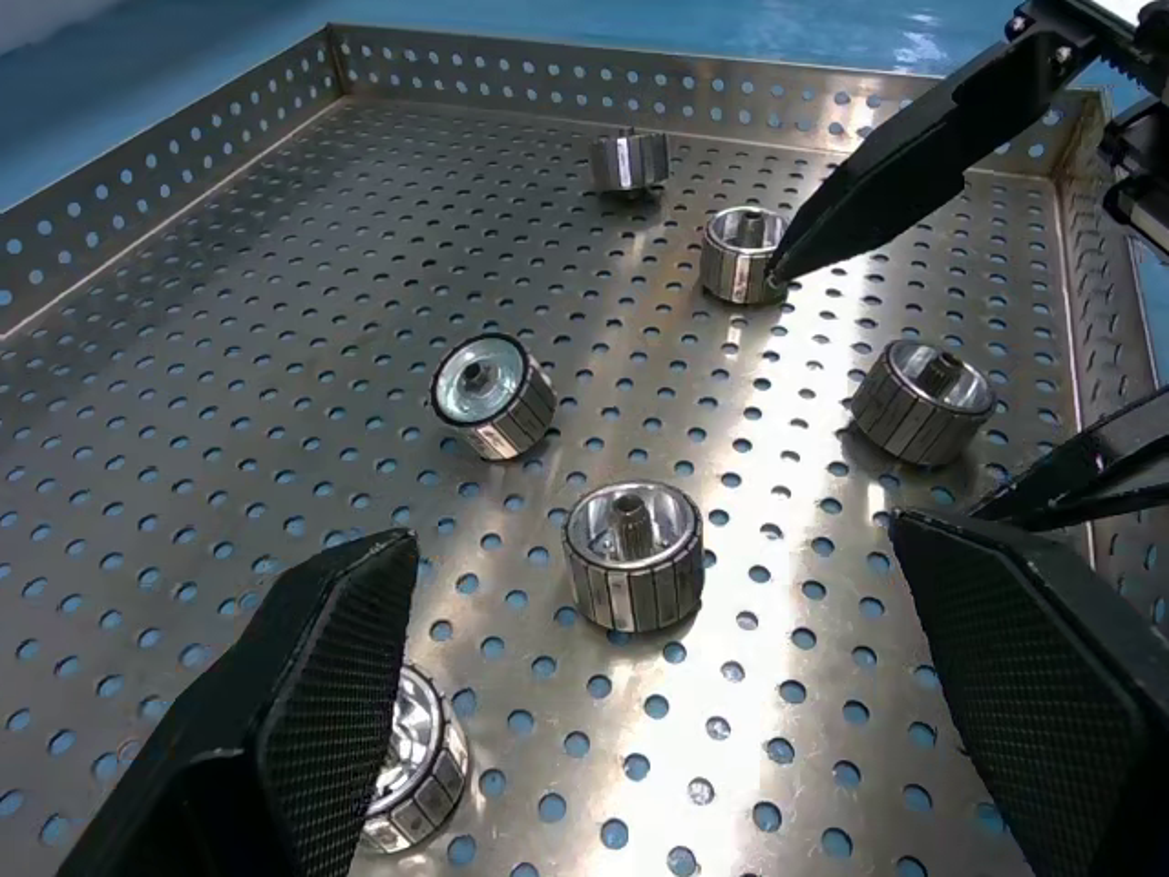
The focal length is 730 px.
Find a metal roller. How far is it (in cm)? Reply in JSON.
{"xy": [923, 401], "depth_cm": 21.2}
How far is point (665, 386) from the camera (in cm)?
25.2
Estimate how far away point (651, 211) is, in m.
0.33
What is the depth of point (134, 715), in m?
0.18
